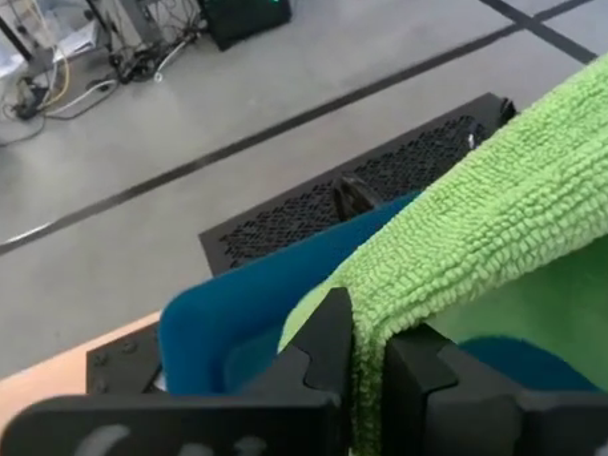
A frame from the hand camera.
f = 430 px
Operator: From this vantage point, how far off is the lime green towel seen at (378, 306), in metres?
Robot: 0.08
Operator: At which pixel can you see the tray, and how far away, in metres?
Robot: (204, 338), 0.24 meters
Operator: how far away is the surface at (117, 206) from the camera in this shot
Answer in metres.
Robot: 1.69
